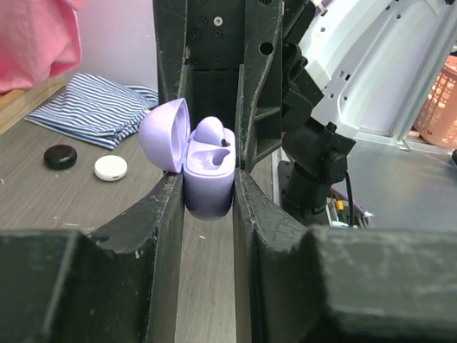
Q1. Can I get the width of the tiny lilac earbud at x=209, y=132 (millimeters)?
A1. 12

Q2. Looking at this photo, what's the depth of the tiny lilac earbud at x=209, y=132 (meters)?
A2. 0.145

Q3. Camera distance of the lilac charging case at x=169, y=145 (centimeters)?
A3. 12.6

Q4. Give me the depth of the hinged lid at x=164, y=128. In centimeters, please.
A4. 12.7

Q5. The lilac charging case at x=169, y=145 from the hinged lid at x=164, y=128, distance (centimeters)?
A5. 0.7

